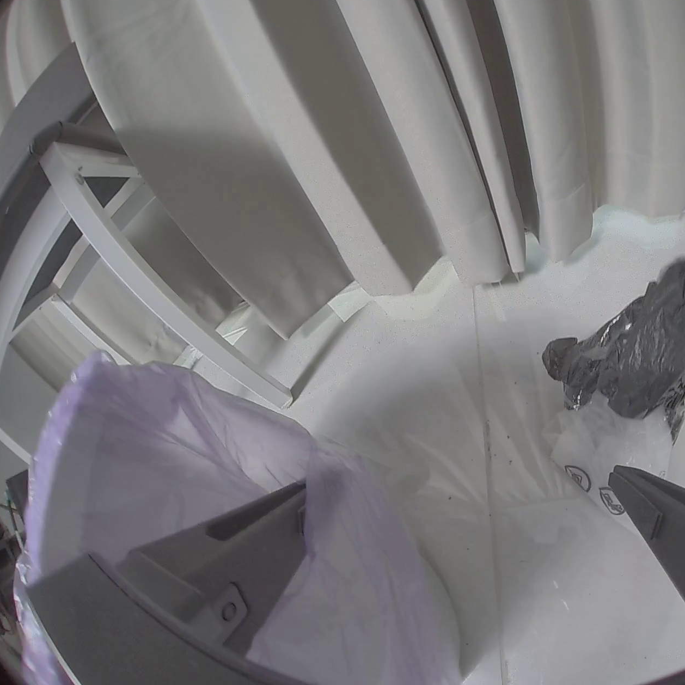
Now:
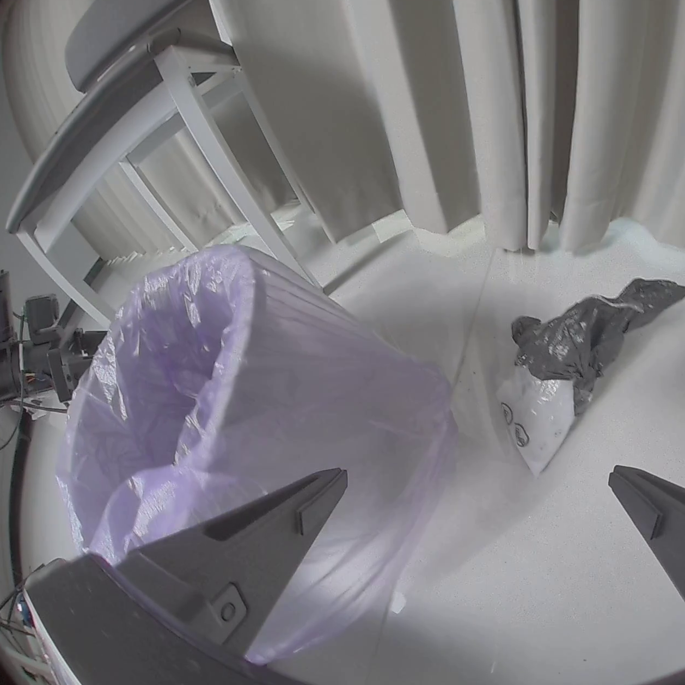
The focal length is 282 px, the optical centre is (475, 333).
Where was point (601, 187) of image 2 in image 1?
[573, 171]
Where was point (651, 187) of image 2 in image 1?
[616, 161]
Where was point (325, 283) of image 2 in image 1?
[291, 384]
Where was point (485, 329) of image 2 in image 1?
[499, 382]
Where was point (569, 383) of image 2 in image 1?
[660, 408]
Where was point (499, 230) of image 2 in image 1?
[472, 262]
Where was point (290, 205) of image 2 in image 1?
[239, 310]
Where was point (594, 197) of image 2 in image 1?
[569, 184]
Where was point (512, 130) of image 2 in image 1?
[455, 129]
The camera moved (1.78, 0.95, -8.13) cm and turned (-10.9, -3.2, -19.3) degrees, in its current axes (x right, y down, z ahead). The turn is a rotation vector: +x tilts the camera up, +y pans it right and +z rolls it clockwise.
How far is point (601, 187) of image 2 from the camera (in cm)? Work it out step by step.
Same point in image 1: (573, 171)
Lens distortion: too large to triangulate
Depth: about 29.2 cm
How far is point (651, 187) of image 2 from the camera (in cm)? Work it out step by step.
Same point in image 1: (616, 161)
Lens distortion: too large to triangulate
Depth: about 33.2 cm
